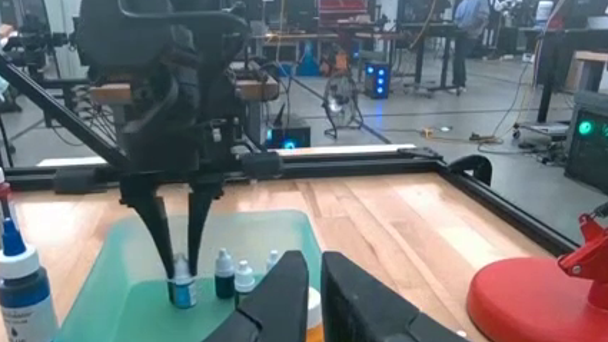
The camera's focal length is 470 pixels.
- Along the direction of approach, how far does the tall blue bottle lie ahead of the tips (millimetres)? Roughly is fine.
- 150mm
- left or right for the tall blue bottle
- left
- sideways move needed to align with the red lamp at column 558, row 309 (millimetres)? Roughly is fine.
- right by 223mm
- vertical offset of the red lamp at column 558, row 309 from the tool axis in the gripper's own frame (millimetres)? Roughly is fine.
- down by 151mm
